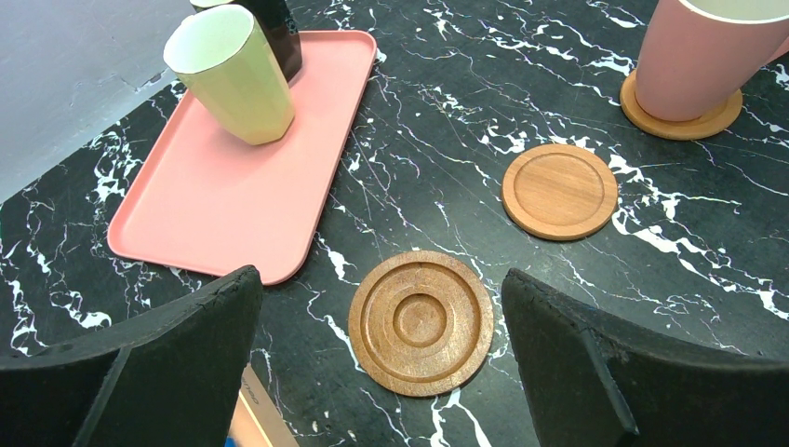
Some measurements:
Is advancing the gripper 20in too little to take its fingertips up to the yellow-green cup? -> nope
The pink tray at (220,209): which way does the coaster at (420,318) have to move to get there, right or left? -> left
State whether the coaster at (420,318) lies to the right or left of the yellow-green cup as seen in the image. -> right
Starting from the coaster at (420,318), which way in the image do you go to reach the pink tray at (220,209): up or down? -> up
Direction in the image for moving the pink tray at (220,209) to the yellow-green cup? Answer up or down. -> up
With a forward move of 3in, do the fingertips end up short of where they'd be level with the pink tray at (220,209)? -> yep
